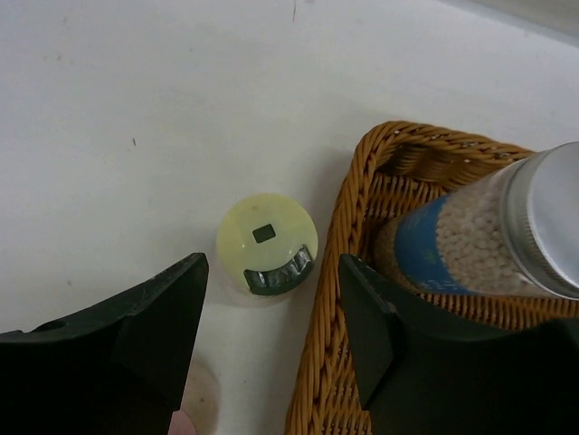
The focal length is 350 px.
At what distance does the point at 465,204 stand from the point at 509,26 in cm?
29.0

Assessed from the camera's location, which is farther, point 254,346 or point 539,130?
point 539,130

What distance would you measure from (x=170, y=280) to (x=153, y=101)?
0.715ft

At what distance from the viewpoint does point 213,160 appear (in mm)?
276

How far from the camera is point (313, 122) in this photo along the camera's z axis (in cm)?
29.3

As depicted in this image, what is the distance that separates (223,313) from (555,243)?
0.200 m

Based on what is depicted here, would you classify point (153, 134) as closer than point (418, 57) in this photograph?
Yes

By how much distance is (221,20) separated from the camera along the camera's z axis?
0.995ft

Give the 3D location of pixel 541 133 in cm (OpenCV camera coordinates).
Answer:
(23.6, -8.1, 31.8)

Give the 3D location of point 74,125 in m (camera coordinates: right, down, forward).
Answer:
(-0.160, -0.075, 0.269)

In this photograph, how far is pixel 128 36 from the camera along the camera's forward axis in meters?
0.290

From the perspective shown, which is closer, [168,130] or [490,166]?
[490,166]

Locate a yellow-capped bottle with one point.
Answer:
[267, 243]

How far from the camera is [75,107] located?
0.892ft

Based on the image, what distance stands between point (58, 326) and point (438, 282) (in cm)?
18.0

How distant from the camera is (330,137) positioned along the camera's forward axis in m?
0.292

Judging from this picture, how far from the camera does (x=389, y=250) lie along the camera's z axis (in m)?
0.236

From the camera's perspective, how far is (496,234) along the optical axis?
13.8 centimetres
